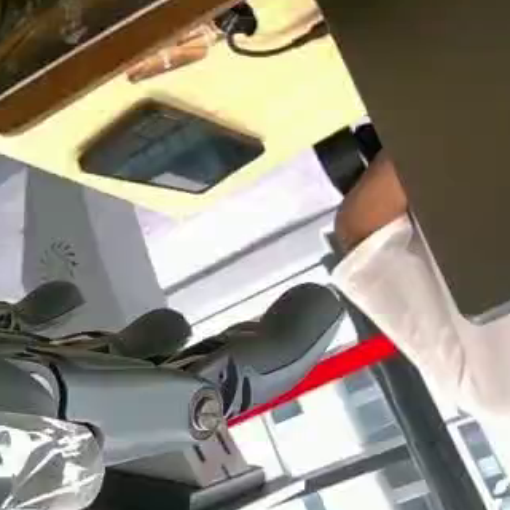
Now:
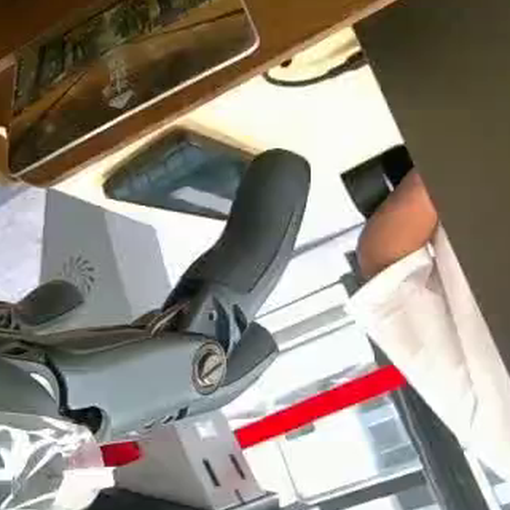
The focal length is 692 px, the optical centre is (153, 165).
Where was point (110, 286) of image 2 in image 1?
[93, 270]
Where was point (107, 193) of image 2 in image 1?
[82, 168]
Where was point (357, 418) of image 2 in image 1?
[342, 397]
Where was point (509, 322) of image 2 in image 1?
[455, 256]
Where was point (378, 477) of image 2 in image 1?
[364, 453]
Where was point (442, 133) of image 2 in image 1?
[396, 87]
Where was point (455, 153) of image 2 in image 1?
[407, 105]
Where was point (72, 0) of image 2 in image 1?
out of view
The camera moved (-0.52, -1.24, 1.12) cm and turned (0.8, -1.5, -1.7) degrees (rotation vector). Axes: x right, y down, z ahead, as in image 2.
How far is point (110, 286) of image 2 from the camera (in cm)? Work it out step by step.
Same point in image 1: (93, 270)
Lens distortion: small
Corrected for the turn = (93, 270) rotated by (-0.8, 1.5, 1.7) degrees = (108, 278)
Disparity in y = 278 - 286 = -8 px, too small to triangulate
Depth by eye: about 129.9 cm
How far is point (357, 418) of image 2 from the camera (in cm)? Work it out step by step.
Same point in image 1: (342, 397)
Lens distortion: small
Corrected for the turn = (342, 397) rotated by (-0.8, 1.5, 1.7) degrees = (355, 415)
Disparity in y = 415 - 418 = -3 px, too small to triangulate
Depth by eye: about 357.5 cm
